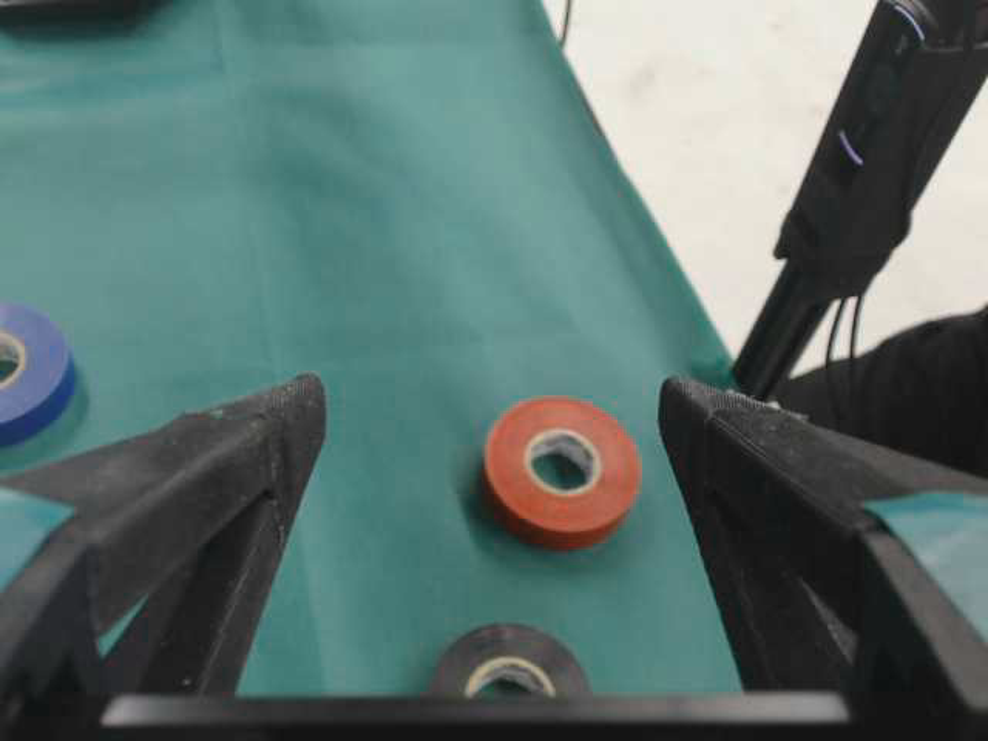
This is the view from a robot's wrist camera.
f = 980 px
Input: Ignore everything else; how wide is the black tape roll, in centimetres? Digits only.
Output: 2.3
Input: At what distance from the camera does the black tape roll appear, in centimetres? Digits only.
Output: 40.6
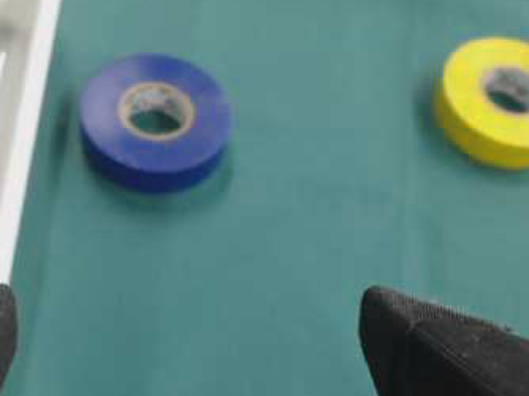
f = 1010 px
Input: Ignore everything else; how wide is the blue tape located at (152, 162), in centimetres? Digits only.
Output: 7.3
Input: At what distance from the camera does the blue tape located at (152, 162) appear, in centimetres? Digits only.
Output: 47.6
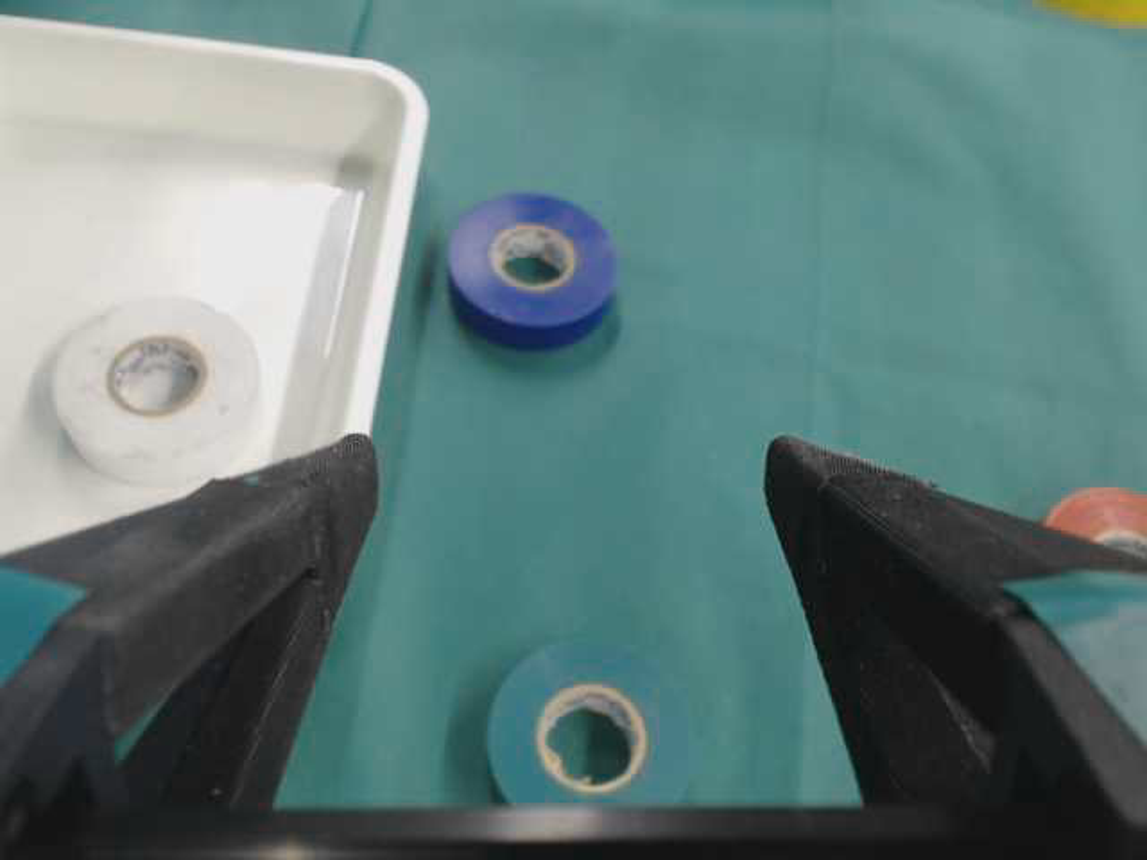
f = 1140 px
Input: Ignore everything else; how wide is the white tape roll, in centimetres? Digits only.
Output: 7.4
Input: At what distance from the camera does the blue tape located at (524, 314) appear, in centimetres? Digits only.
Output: 47.7
